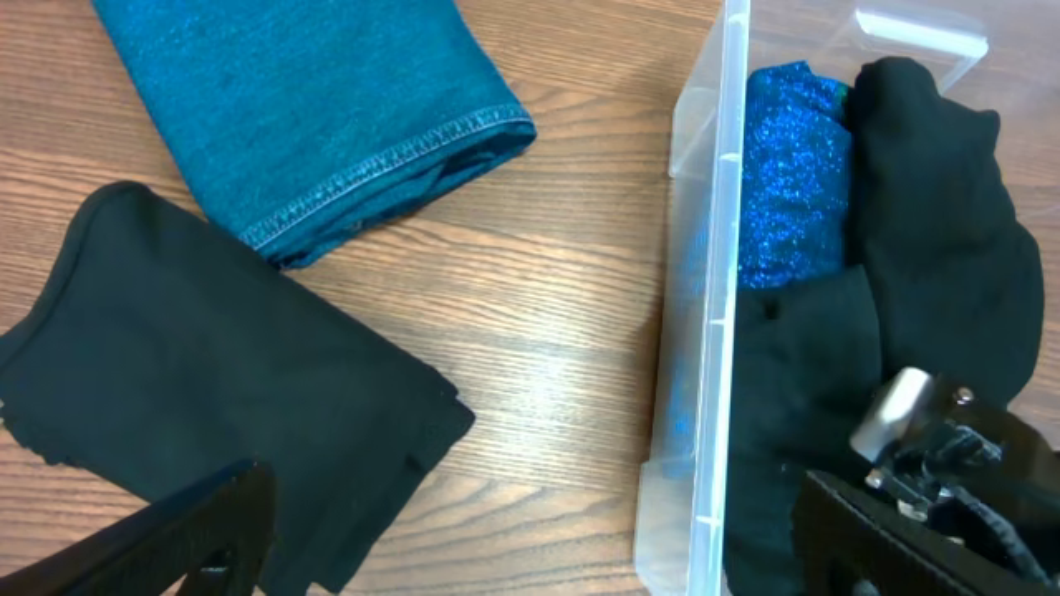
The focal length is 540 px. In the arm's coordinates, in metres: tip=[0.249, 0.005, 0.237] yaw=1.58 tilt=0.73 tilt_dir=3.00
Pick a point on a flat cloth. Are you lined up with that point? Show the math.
Flat cloth: pixel (217, 381)
Going straight down, the gripper lands at: (477, 456)
Gap right in the picture ~ -0.137 m
Gap up in the picture ~ 0.037 m
Picture right, in the arm's axes = (cos(yaw), sin(yaw)) = (cos(1.58), sin(1.58)) = (-0.009, 1.000)
Picture up, in the arm's axes = (-sin(yaw), cos(yaw)) = (-1.000, -0.009)
Move = gap right * picture right + gap up * picture up = -0.137 * (-0.009, 1.000) + 0.037 * (-1.000, -0.009) = (-0.036, -0.137) m
Goal = tip + move = (0.249, 0.005) + (-0.036, -0.137) = (0.213, -0.132) m
Length of the move = sqrt((-0.036)**2 + (-0.137)**2) = 0.142 m
Lined up (within 0.02 m)? 0.142 >= 0.02, so no
